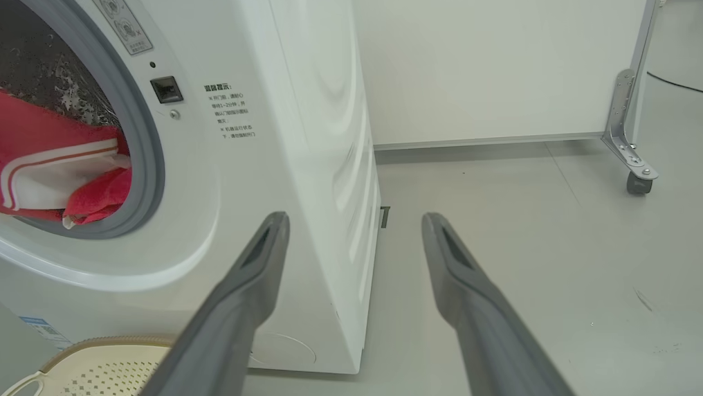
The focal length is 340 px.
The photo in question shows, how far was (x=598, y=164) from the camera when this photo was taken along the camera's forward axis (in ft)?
2.948

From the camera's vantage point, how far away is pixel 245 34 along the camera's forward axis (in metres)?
0.234

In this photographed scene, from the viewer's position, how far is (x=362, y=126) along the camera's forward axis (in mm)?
651

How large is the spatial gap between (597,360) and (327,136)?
20.51 inches

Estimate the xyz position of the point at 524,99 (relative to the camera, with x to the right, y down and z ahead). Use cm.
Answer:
(42.2, -24.4, 86.4)

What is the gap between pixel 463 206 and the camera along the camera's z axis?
0.850 m

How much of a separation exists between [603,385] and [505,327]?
0.572 metres

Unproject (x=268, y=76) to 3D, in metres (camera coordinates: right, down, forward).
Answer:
(-0.064, -0.091, 0.256)

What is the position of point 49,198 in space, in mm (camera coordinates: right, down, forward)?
(-350, 0, 370)

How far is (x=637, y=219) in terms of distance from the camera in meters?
0.723

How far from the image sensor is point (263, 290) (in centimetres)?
8.2

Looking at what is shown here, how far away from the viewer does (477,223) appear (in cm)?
79.2

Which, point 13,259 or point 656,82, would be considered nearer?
point 13,259

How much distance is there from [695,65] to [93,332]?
2104 millimetres

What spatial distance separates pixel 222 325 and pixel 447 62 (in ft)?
2.902

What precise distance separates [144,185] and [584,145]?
1087 millimetres

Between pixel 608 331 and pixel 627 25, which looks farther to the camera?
pixel 627 25

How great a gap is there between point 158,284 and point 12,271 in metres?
0.242

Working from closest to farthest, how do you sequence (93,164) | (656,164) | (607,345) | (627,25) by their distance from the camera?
1. (93,164)
2. (607,345)
3. (627,25)
4. (656,164)

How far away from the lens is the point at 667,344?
1.646 feet

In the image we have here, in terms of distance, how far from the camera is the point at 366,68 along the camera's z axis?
87.0cm

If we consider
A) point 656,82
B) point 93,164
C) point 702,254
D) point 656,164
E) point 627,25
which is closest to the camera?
point 93,164

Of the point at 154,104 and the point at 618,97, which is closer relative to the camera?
the point at 154,104
